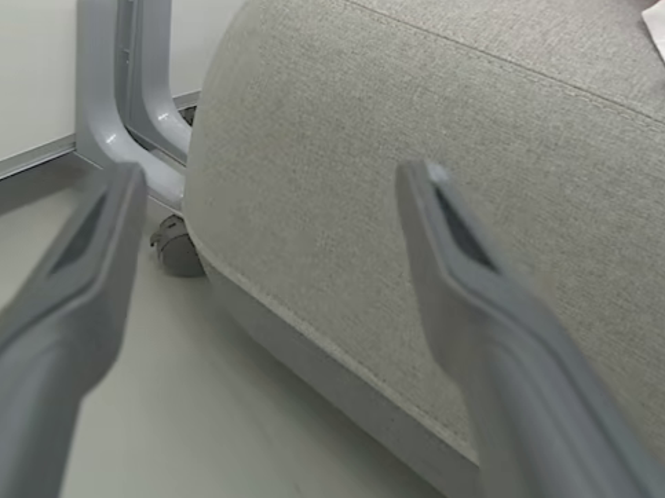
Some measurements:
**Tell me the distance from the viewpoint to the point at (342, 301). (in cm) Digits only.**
43.9

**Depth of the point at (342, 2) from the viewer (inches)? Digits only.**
15.5

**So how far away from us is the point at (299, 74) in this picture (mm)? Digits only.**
401

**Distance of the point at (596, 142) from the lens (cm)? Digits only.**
31.9

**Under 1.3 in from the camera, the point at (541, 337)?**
no

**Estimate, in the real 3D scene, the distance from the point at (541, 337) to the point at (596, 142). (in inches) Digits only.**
10.7

